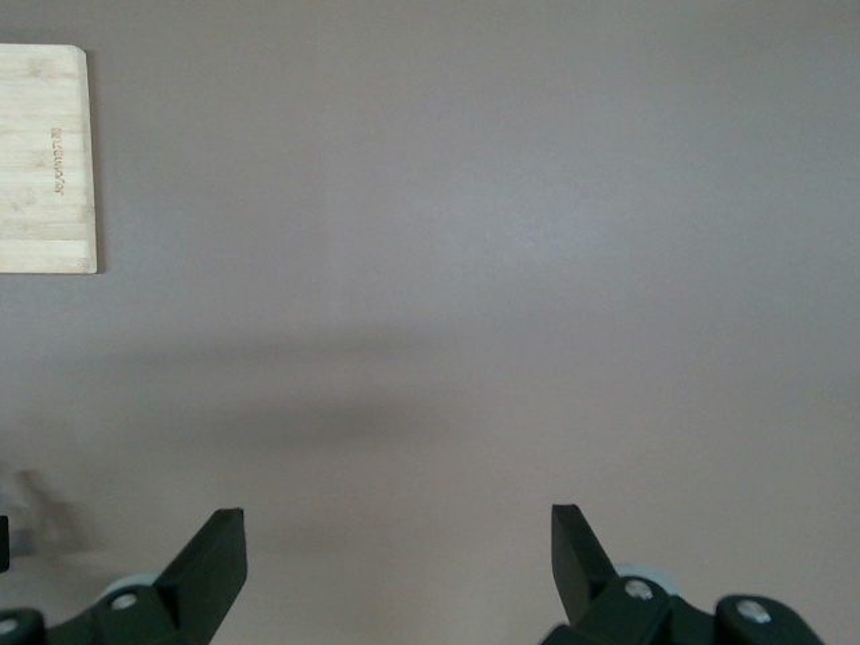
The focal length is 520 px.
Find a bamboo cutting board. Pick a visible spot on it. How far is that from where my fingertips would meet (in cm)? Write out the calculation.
Where the fingertips would meet: pixel (399, 513), depth ≈ 16.4 cm
Bamboo cutting board: pixel (46, 155), depth ≈ 55.6 cm
Forward = object depth - fingertip depth = 55.6 - 16.4 = 39.2 cm
Right of the fingertips ≈ -40.7 cm
Down from the fingertips ≈ -24.3 cm
Distance = sqrt(forward^2 + right^2 + down^2) = sqrt(39.2^2 + (-40.7)^2 + (-24.3)^2) = 61.5 cm
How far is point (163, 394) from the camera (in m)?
0.597
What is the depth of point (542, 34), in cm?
55.7
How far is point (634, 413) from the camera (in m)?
0.596
